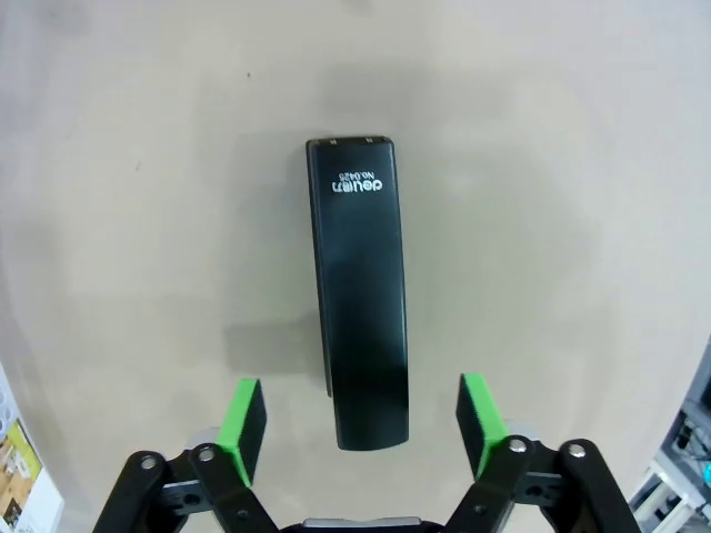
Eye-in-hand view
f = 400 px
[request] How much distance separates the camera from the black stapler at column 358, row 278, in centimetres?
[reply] 13.0
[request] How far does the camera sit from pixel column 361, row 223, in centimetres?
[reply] 12.8
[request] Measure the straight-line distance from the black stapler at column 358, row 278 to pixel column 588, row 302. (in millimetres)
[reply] 143
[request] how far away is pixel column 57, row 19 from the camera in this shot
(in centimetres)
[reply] 12.0
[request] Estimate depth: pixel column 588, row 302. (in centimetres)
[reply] 19.5
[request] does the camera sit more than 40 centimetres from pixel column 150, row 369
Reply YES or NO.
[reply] NO
